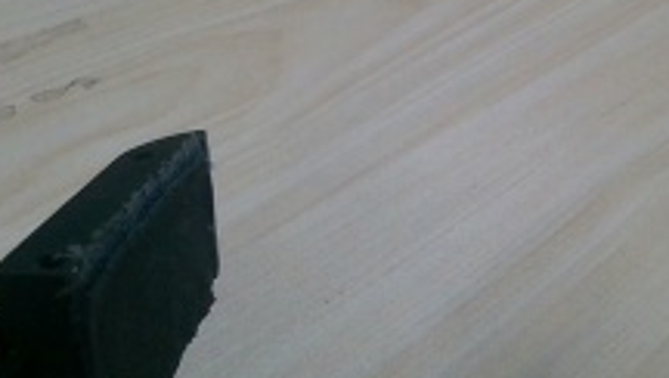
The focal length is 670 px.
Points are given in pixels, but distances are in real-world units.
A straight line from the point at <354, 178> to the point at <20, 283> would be 0.131 meters long.
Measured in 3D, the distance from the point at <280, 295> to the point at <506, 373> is 0.058 meters.
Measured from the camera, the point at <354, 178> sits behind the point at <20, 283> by 0.125 meters.
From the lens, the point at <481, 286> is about 0.175 meters away.
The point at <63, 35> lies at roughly 0.223 meters from the camera.
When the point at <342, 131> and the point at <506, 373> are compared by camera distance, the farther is the point at <342, 131>.
